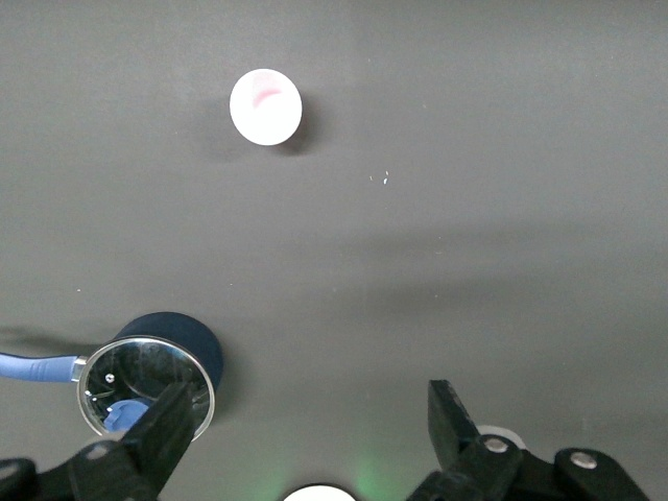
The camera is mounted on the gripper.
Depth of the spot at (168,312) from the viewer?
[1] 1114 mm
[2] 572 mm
2
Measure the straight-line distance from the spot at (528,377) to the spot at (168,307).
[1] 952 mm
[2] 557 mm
2
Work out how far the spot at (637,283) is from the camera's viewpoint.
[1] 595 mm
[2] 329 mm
1
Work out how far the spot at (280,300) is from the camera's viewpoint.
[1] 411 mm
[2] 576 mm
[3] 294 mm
2
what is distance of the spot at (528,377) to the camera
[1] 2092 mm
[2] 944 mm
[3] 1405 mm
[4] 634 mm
4
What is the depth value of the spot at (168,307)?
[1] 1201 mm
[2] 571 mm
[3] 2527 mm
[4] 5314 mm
2
